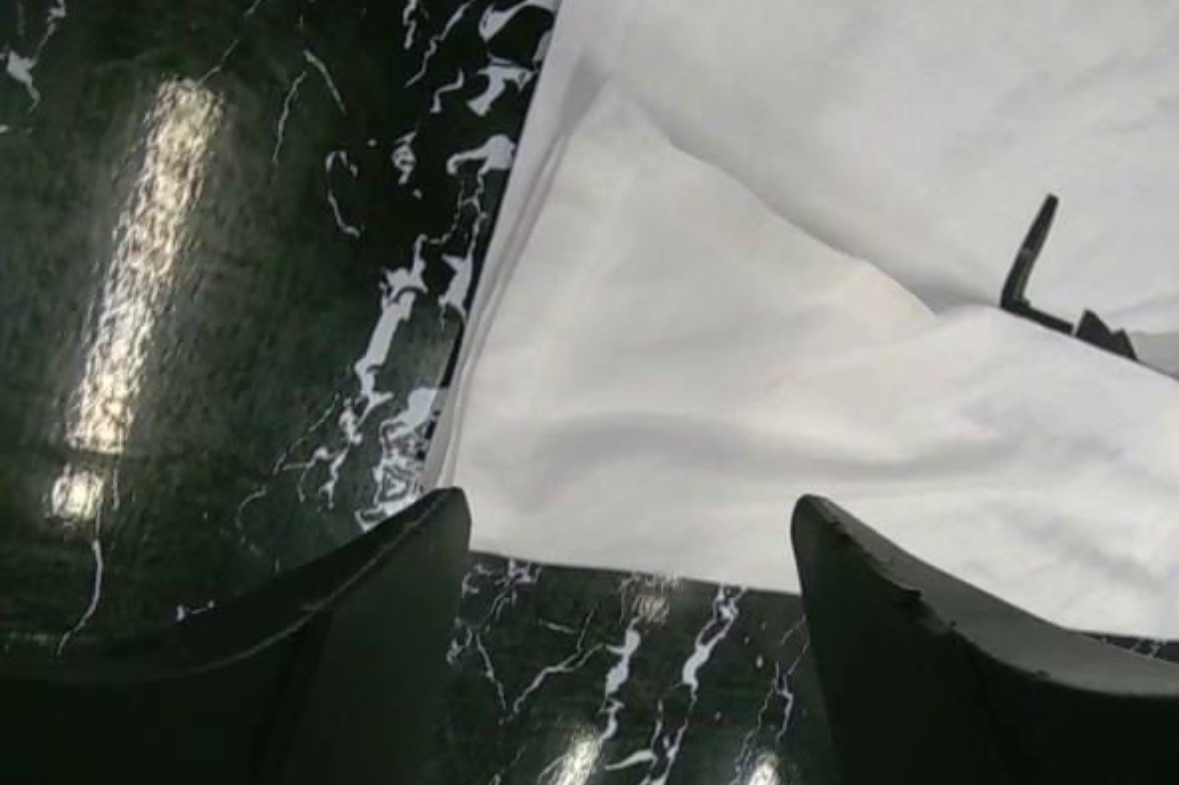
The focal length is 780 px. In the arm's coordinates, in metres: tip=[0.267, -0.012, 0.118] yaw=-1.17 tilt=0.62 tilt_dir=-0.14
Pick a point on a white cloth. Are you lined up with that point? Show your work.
White cloth: at (692, 367)
Going straight down, the gripper lands at: (517, 366)
Offset right in the image ≈ 0.057 m
Offset up in the image ≈ -0.004 m
Image right, in the arm's axes = (cos(yaw), sin(yaw)) = (cos(-1.17), sin(-1.17)) = (0.390, -0.921)
Image up, in the arm's axes = (-sin(yaw), cos(yaw)) = (0.921, 0.390)
Move = offset right × image right + offset up × image up = 0.057 × (0.390, -0.921) + (-0.004) × (0.921, 0.390) = (0.019, -0.054) m
New position = tip + move = (0.267, -0.012) + (0.019, -0.054) = (0.286, -0.066) m
Distance to move = √(0.019² + (-0.054)²) = 0.057 m
Lined up (within 0.02 m)? 0.057 ≥ 0.02, so no
